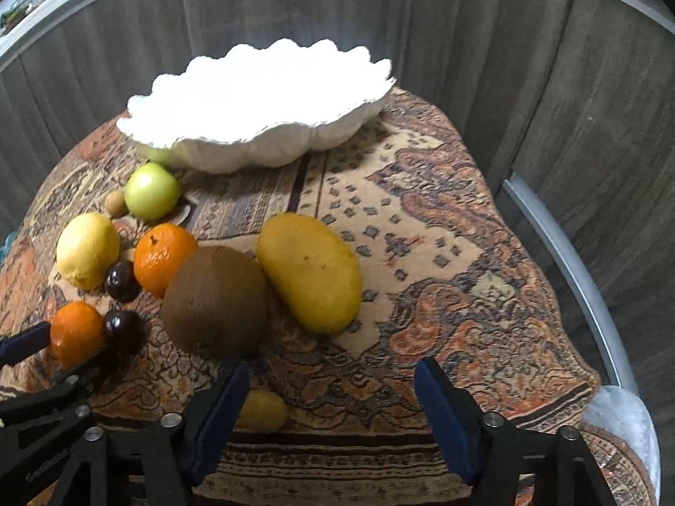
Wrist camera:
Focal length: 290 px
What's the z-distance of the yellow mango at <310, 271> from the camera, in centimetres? The camera is 14.6 cm from the yellow mango at <310, 271>.
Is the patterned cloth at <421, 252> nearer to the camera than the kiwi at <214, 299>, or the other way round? Should be the kiwi.
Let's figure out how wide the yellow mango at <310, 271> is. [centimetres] roughly 4.6 cm
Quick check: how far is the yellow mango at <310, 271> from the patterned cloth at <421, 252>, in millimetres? Roughly 85 mm in a straight line.
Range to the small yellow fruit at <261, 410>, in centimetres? 12.3 cm from the camera.
